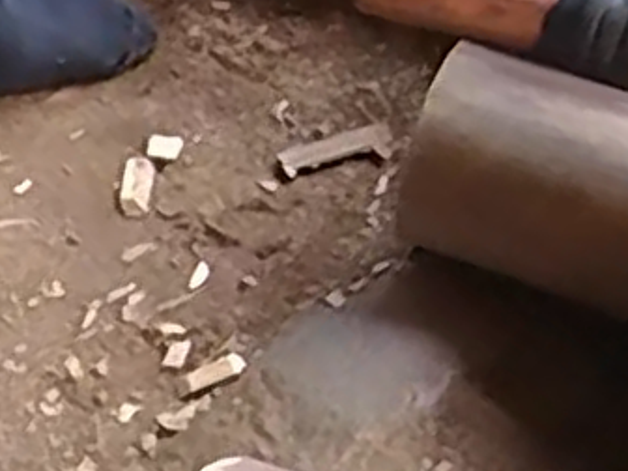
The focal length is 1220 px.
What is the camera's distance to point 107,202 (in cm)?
55.9

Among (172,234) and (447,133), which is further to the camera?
(172,234)

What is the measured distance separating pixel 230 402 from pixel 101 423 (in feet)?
0.168

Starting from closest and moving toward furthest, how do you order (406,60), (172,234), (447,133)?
1. (447,133)
2. (172,234)
3. (406,60)

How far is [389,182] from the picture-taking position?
0.564 meters

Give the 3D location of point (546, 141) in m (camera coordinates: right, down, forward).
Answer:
(0.088, -0.036, 0.454)

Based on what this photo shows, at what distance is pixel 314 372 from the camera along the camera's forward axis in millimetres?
478

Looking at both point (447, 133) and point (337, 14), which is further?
point (337, 14)

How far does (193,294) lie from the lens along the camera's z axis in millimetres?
525

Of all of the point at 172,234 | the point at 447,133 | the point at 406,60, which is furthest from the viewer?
the point at 406,60

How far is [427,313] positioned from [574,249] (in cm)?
6.8

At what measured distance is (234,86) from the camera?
2.012ft

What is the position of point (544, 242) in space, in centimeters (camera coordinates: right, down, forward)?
(9.0, 0.3, 46.5)

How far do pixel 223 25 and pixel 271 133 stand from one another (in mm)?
80

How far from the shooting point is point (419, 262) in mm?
513

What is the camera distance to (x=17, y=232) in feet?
1.796

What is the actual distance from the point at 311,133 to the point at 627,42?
0.184m

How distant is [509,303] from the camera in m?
0.488

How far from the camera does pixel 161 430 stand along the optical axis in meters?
0.478

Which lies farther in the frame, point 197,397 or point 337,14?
point 337,14

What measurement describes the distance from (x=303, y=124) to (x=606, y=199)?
19.2 centimetres

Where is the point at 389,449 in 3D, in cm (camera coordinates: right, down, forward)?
(2.9, 8.0, 45.6)

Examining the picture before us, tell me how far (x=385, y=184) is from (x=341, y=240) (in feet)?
0.132
